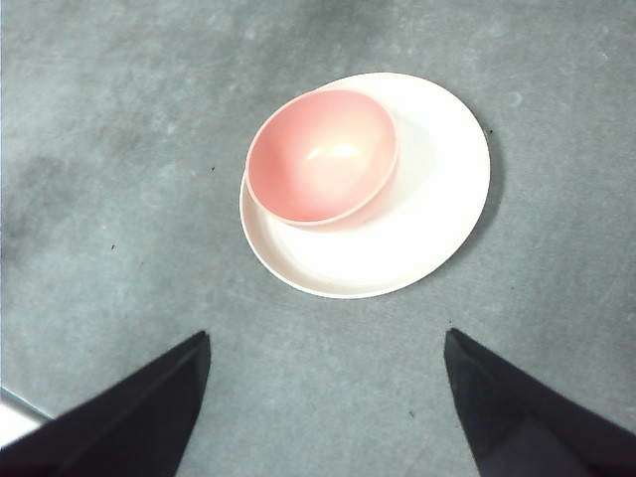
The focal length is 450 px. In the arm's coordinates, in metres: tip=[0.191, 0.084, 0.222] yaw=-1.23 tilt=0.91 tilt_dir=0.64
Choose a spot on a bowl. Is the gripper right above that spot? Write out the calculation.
Bowl: at (320, 153)
Going straight down, the gripper lands at: (433, 421)
Gap right in the image ~ -0.074 m
Gap up in the image ~ 0.219 m
Image right, in the arm's axes = (cos(yaw), sin(yaw)) = (cos(-1.23), sin(-1.23)) = (0.334, -0.942)
Image up, in the arm's axes = (-sin(yaw), cos(yaw)) = (0.942, 0.334)
Move = gap right * image right + gap up * image up = -0.074 * (0.334, -0.942) + 0.219 * (0.942, 0.334) = (0.182, 0.143) m
New position = tip + move = (0.191, 0.084) + (0.182, 0.143) = (0.373, 0.227) m
Distance to move = sqrt(0.182**2 + 0.143**2) = 0.231 m
Lined up (within 0.02 m)? 0.231 >= 0.02, so no
